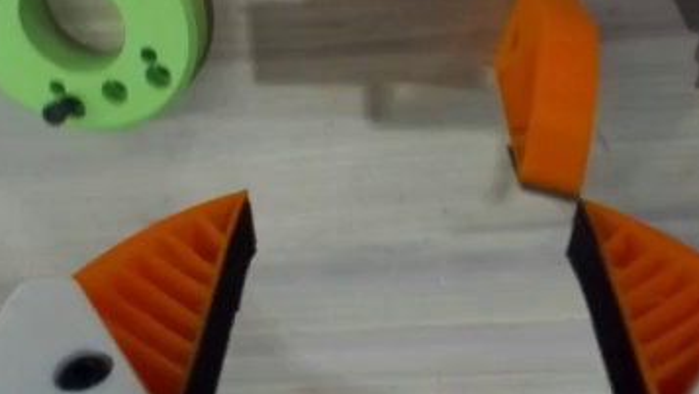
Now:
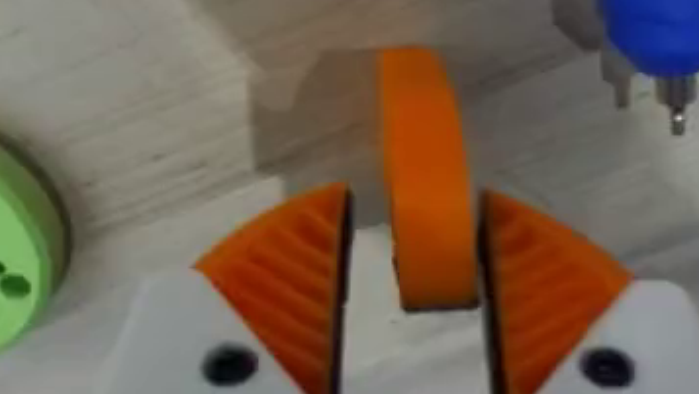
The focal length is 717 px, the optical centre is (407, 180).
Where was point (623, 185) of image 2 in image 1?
[674, 153]
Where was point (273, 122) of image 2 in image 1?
[415, 7]
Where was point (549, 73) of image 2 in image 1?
[653, 39]
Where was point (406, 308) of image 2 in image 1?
[521, 181]
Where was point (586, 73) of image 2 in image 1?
[683, 48]
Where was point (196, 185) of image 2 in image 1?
[330, 39]
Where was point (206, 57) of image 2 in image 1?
out of view
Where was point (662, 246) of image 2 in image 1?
[684, 214]
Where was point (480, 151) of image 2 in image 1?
hidden
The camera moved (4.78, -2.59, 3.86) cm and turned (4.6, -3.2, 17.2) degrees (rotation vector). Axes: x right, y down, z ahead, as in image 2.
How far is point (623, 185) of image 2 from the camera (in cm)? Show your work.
Match in image 1: (674, 153)
Lens distortion: small
Without the rotation = (674, 153) rotated by (-4.6, 3.2, -17.2) degrees = (707, 125)
Disparity in x = 707 − 623 = 84 px
Pixels from centre = 707 − 407 = 300 px
Depth = (focal length × move right − pixels from centre × move ahead) ÷ disparity = (717 × 4.78 − 300 × 3.86) ÷ 84 = (3427.26 − 1158) ÷ 84 = 2269.26 ÷ 84 = 27.0 cm
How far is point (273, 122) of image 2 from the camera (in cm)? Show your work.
Match in image 1: (415, 7)
Lens distortion: small
Without the rotation = (415, 7) rotated by (-4.6, 3.2, -17.2) degrees = (412, 65)
Disparity in x = 412 − 273 = 139 px
Pixels from centre = 412 − 407 = 5 px
Depth = (focal length × move right − pixels from centre × move ahead) ÷ disparity = (717 × 4.78 − 5 × 3.86) ÷ 139 = (3427.26 − 19.3) ÷ 139 = 3407.96 ÷ 139 = 24.5 cm
